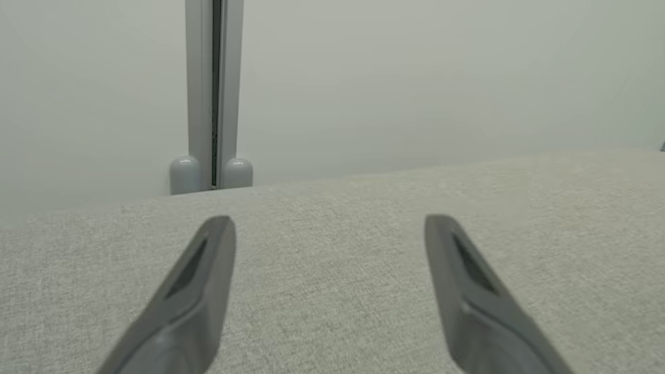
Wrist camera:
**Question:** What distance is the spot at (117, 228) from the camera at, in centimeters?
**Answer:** 27.9

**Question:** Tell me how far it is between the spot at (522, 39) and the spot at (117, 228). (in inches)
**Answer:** 26.4

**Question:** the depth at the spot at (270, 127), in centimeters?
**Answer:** 64.1

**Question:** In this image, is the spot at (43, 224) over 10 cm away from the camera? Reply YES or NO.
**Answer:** YES

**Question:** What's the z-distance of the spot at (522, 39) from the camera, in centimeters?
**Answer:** 73.6

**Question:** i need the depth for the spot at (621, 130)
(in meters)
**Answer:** 0.964

